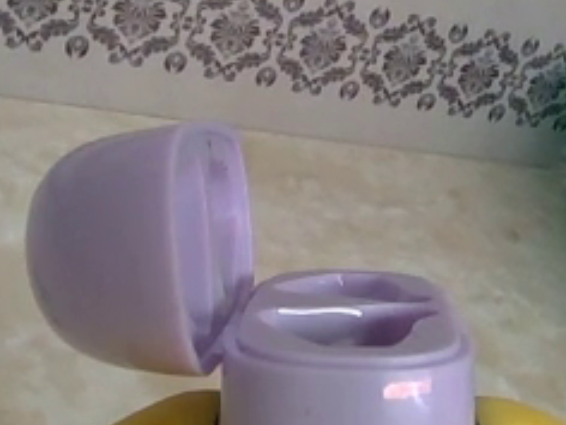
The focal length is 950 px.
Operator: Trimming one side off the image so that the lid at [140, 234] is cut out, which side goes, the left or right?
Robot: Left.
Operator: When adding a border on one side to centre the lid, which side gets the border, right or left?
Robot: Left.
